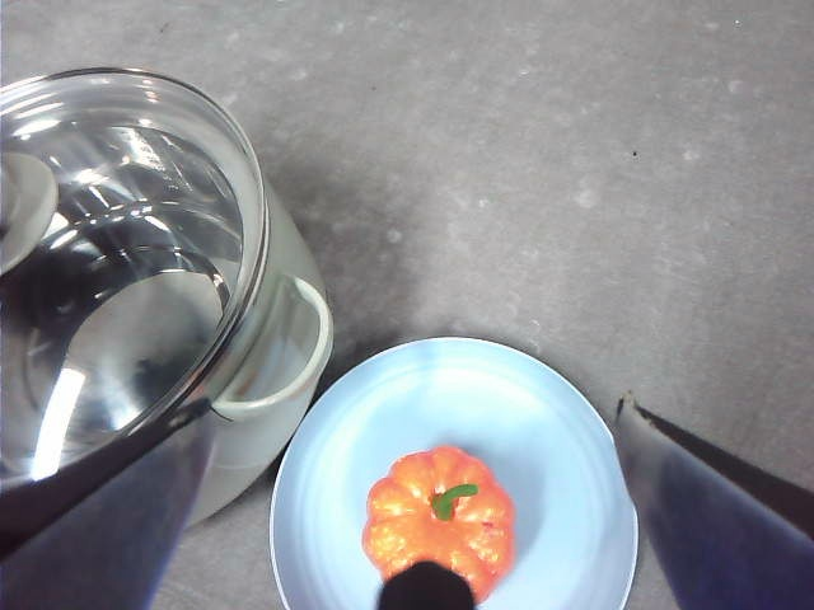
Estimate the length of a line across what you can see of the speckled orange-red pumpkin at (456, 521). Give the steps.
Physical span ≈ 7.5 cm
Edges: (367, 499), (513, 536)
Span in pixels = √((513 − 367)² + (536 − 499)²) = 151 px
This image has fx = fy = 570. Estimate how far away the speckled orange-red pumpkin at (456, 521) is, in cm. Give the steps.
Distance from the camera = focal length × physical span / span in pixels = 570 × 7.5 / 151 = 28.3 cm
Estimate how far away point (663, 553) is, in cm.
11.1
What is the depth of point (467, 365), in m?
0.364
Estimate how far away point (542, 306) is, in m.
0.391
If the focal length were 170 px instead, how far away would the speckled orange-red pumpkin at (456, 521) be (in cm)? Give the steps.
Distance from the camera = focal length × physical span / span in pixels = 170 × 7.5 / 151 = 8.4 cm
